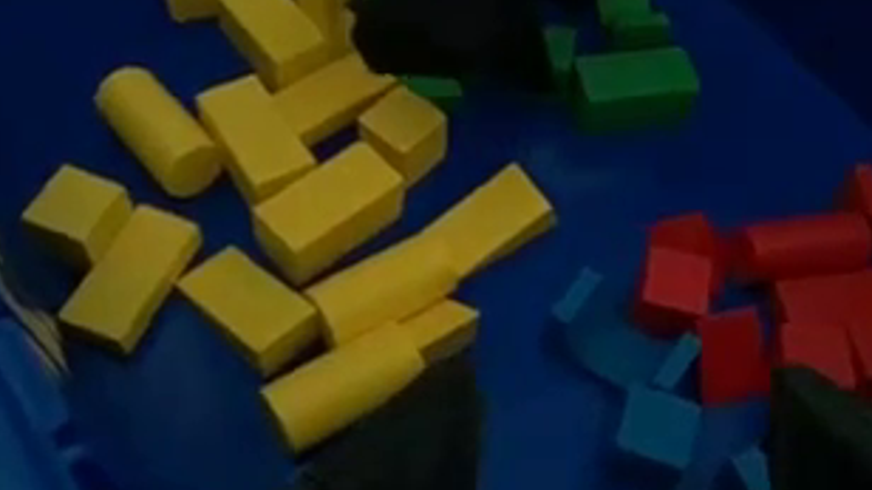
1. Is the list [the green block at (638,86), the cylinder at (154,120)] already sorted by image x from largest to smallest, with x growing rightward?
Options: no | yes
yes
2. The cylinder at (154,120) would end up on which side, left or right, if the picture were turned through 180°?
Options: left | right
right
